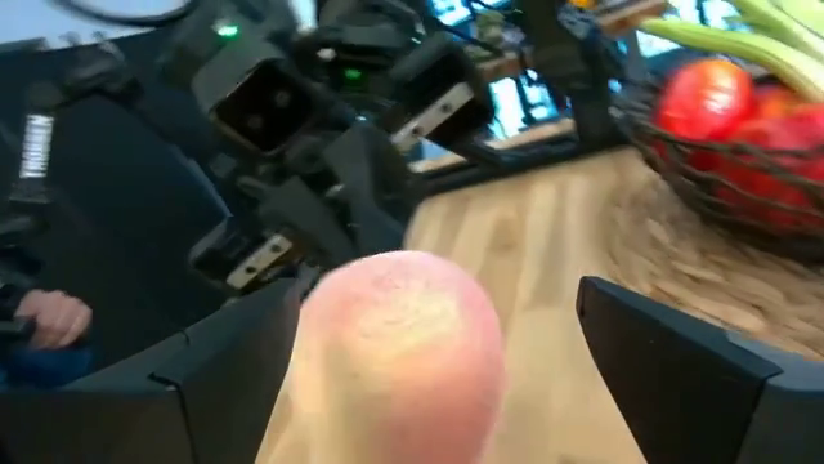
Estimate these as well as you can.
**Question:** If the fruit at <379, 340> were turned to face toward the celery at <796, 68>, which way would it face in the image, left or right?
(A) right
(B) left
**Answer:** (A) right

**Question:** Would the fruit at <379, 340> need a longer hook than the celery at <796, 68> to pull it in to the camera?
(A) no
(B) yes
**Answer:** (A) no

**Question:** Which way should the camera pan to push the basket at <725, 205> out of the frame as quickly as possible: left or right?
(A) right
(B) left
**Answer:** (B) left

**Question:** Sweeping your eyes left to right across the picture, which one do you see second, the fruit at <379, 340> or the celery at <796, 68>?
(A) the fruit
(B) the celery
**Answer:** (B) the celery

**Question:** Measuring distance in pixels from the image's bottom edge, which of the tomato at <708, 97> or the fruit at <379, 340> is closer?
(A) the fruit
(B) the tomato
**Answer:** (A) the fruit

**Question:** Does reaching the fruit at <379, 340> with the camera take a longer move than reaching the celery at <796, 68>?
(A) no
(B) yes
**Answer:** (A) no

